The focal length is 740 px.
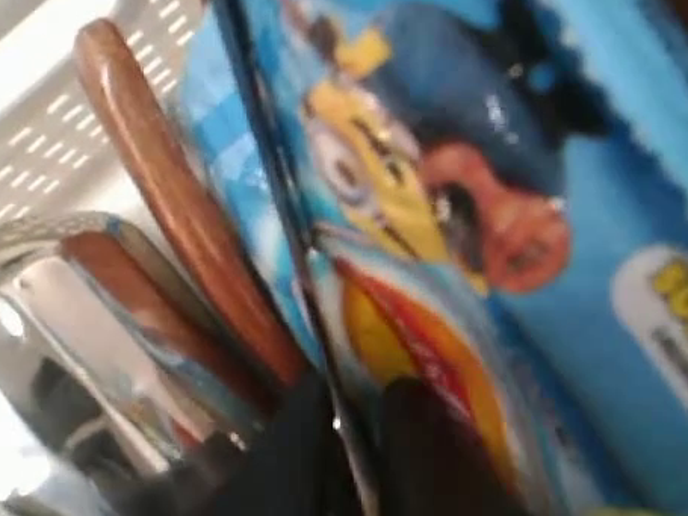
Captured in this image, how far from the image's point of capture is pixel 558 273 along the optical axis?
2.60 inches

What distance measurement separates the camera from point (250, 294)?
0.110 metres

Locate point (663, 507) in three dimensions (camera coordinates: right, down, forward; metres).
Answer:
(0.032, 0.025, 0.076)

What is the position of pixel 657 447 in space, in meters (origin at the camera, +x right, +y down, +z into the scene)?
(0.030, 0.018, 0.072)

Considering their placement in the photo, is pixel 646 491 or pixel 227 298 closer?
pixel 646 491

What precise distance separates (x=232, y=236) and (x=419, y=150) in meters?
0.049

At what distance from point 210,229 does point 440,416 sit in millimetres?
43

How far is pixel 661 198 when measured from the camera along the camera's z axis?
6.1cm

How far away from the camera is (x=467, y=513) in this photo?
3.06 inches

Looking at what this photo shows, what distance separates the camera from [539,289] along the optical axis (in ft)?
0.223

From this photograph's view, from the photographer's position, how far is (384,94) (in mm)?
67

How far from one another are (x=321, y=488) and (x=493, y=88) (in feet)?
0.155

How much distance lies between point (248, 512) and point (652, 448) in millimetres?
40

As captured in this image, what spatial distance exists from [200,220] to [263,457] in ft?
0.121

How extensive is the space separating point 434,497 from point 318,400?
29 millimetres

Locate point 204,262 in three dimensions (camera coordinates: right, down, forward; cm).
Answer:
(-2.0, 0.1, 10.9)

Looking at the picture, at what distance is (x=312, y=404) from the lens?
0.105 meters

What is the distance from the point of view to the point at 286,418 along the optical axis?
0.100 m

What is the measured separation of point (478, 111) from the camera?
0.063 metres

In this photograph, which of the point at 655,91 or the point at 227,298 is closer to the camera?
the point at 655,91
